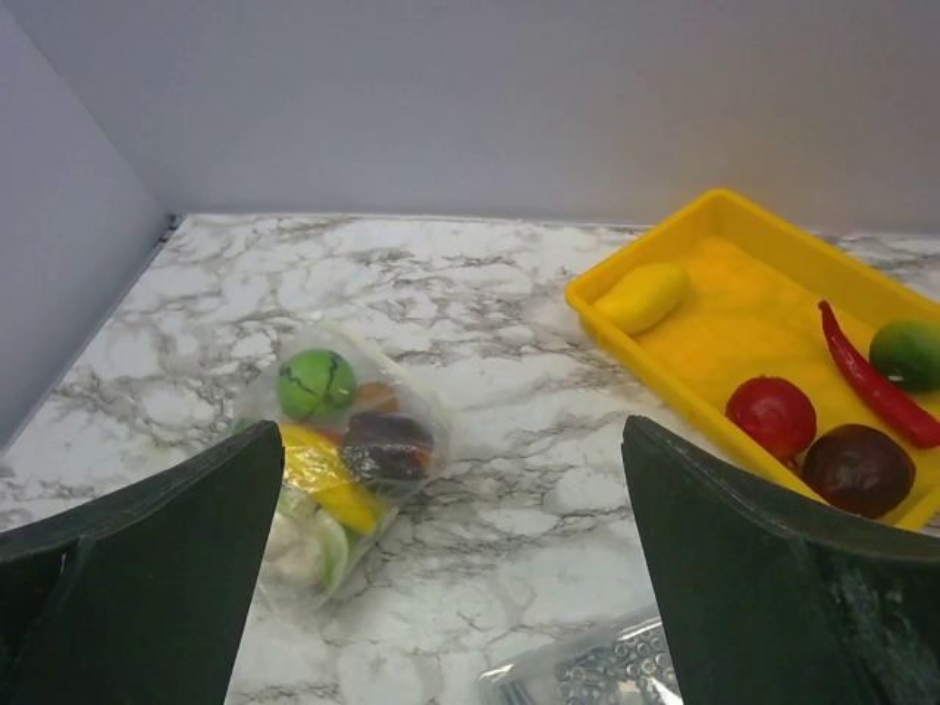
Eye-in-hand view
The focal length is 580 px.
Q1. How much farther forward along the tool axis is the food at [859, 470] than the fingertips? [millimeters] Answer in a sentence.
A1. The approach depth from the fingertips to the food at [859, 470] is about 140 mm.

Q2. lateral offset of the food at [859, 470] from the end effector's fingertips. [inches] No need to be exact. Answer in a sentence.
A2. The side offset from the fingertips to the food at [859, 470] works out to 12 in to the right.

